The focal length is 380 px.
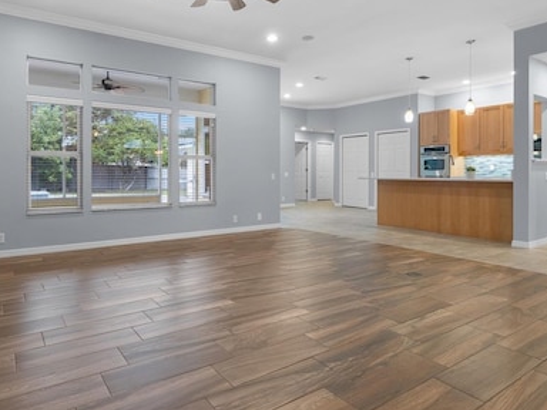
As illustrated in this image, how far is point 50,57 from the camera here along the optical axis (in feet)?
15.5

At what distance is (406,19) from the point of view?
209 inches

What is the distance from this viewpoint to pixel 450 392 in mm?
1973

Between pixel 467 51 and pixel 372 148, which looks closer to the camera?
pixel 467 51

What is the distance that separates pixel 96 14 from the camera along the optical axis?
474 centimetres

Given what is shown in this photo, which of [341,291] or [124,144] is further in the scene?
[124,144]

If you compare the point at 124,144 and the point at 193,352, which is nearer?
the point at 193,352

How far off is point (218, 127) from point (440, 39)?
3802 millimetres

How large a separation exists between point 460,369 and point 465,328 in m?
0.64

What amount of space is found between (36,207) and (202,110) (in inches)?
114

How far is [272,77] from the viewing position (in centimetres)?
711

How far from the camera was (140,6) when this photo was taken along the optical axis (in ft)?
14.9

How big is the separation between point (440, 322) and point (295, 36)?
4.61 metres

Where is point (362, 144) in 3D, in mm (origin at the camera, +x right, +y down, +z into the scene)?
(2540, -1806, 11394)

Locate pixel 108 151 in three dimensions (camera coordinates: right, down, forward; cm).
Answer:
(-246, -80, 544)

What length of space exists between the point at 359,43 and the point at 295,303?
15.8 feet

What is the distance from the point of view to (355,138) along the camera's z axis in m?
11.6

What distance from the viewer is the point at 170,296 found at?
10.6 ft

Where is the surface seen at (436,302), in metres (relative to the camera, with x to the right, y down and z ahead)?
(1.29, 0.77, 3.29)

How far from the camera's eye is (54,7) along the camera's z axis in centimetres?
447

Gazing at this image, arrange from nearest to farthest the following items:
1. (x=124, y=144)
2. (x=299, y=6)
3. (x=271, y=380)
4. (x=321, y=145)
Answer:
(x=271, y=380) < (x=299, y=6) < (x=124, y=144) < (x=321, y=145)

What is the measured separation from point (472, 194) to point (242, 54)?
4.50 metres

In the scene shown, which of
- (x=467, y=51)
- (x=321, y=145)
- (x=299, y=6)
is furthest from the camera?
(x=321, y=145)
